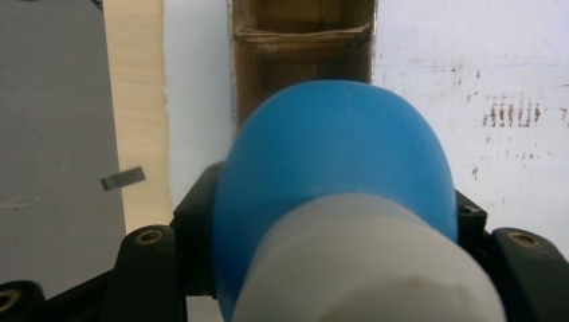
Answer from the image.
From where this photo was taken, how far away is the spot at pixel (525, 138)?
38.0 cm
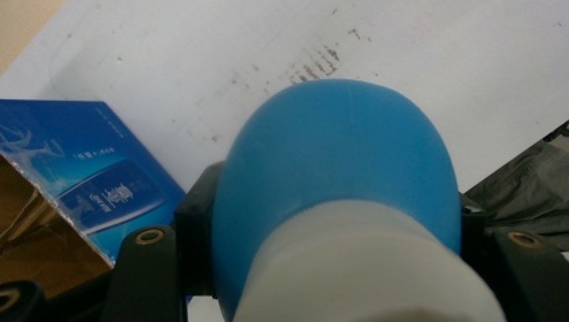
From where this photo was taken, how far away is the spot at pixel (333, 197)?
7.7 cm
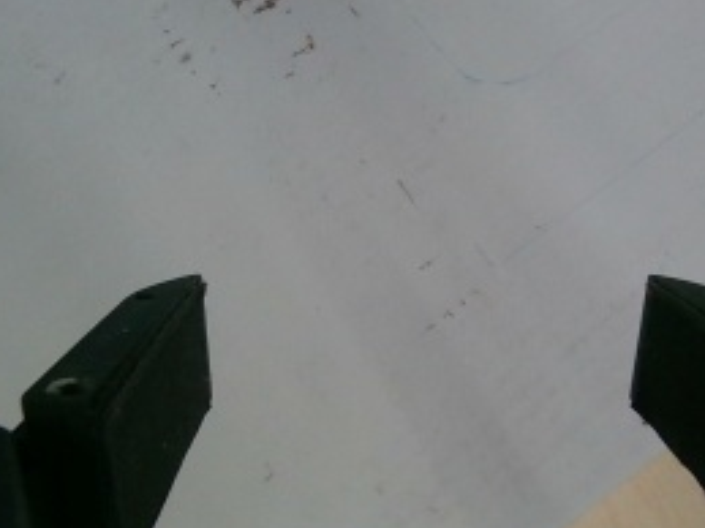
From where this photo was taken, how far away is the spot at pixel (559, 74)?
32.4 cm
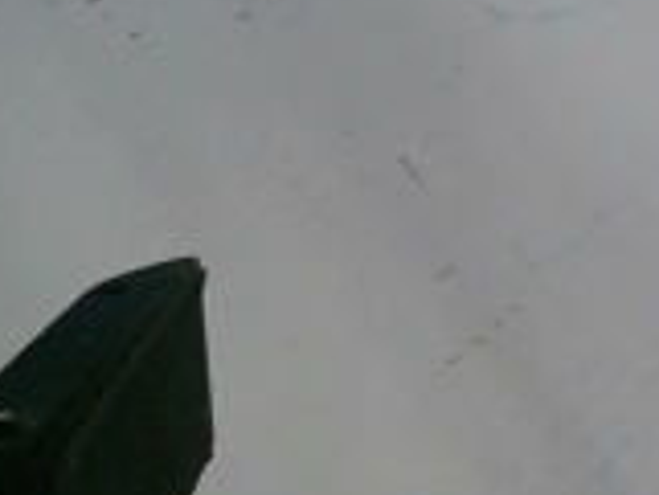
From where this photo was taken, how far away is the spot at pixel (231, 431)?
31.8 cm
